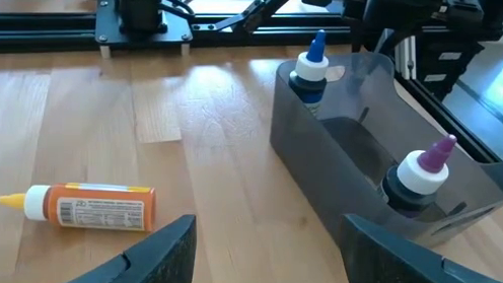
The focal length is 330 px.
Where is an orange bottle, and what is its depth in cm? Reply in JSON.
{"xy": [74, 205], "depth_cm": 24.8}
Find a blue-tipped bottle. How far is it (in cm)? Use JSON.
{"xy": [308, 82], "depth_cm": 29.9}
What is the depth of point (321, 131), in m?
0.262
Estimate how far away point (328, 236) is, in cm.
29.1
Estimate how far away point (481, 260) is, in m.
0.291
